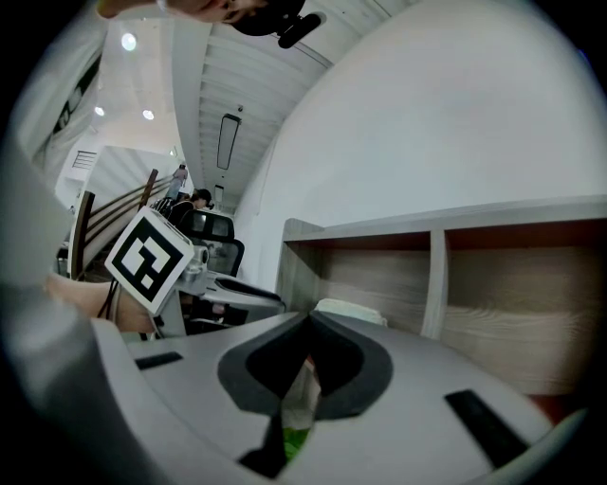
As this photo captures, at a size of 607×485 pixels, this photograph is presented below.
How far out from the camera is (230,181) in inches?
118.57

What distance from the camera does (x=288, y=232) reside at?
356 mm

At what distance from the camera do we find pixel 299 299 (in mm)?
366

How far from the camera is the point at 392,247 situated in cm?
23.1

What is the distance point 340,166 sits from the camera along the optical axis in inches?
17.01

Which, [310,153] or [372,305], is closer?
[372,305]

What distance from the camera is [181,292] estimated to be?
98 mm

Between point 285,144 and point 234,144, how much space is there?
148.7 cm

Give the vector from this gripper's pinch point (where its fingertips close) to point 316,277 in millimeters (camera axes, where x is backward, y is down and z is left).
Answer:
(-293, 48, -31)

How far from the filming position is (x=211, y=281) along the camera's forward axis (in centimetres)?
14.8

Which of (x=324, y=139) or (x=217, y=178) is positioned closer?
(x=324, y=139)

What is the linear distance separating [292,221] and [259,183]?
1538 millimetres

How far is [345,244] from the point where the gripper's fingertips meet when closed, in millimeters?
185

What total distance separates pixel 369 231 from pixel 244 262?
55.74 inches

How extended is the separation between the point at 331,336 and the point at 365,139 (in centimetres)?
47.7

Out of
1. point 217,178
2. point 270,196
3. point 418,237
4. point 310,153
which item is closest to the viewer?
point 418,237

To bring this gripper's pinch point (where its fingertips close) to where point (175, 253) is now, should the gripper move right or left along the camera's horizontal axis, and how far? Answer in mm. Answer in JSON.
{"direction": "left", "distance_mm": 100}

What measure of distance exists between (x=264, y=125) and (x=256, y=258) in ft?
5.775

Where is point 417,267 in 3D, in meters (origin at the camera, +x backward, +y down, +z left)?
(-0.209, 0.045, -0.187)

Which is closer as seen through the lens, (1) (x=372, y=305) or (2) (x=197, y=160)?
(1) (x=372, y=305)

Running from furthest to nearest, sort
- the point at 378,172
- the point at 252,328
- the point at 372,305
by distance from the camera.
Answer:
the point at 378,172, the point at 372,305, the point at 252,328

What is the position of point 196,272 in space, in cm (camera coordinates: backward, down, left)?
(-12.3, 3.1, 11.3)

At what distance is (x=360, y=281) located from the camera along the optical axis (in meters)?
0.300

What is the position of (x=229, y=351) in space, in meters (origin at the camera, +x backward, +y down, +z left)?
(-0.049, 0.048, 0.034)

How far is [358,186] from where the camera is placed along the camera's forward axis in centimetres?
35.1

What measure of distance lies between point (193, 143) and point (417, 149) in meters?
2.960

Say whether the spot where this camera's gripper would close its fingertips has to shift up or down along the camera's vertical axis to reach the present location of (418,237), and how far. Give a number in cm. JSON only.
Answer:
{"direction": "up", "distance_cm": 5.7}
